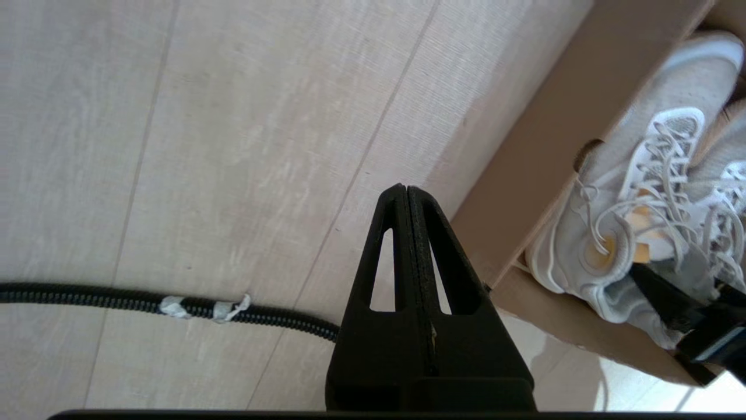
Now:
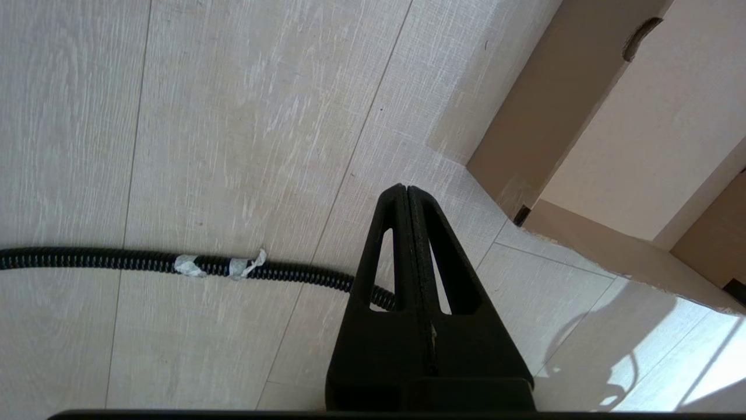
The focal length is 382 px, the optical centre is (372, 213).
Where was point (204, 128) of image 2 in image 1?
[200, 182]
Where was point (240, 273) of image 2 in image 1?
[224, 317]
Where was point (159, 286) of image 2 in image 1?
[143, 325]
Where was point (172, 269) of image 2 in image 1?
[158, 310]
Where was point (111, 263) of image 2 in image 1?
[98, 301]
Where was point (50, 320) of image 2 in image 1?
[30, 353]
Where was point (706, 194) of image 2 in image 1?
hidden
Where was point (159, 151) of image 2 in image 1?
[155, 200]
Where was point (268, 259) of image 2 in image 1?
[252, 303]
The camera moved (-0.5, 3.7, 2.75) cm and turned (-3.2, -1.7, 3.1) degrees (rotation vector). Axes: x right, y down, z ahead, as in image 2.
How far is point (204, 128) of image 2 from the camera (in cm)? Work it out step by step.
In image 1: (200, 182)
Lens distortion: small
With the camera's turn undone = (200, 182) rotated by (3.2, 1.7, -3.1) degrees = (211, 170)
Shift in y = 170 − 128 = 42 px
Pixels from centre = 170 − 213 = -43 px
Depth = (focal length × move down − pixels from centre × move ahead) ÷ shift = (382 × 3.7 − (-43) × 2.75) ÷ 42 = (1413.4 − (-118.25)) ÷ 42 = 1531.65 ÷ 42 = 36.5 cm
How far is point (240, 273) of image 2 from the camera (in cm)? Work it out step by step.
In image 1: (224, 317)
Lens distortion: small
With the camera's turn undone = (224, 317) rotated by (3.2, 1.7, -3.1) degrees = (244, 301)
Shift in y = 301 − 273 = 28 px
Pixels from centre = 301 − 213 = 88 px
Depth = (focal length × move down − pixels from centre × move ahead) ÷ shift = (382 × 3.7 − 88 × 2.75) ÷ 28 = (1413.4 − 242) ÷ 28 = 1171.4 ÷ 28 = 41.8 cm
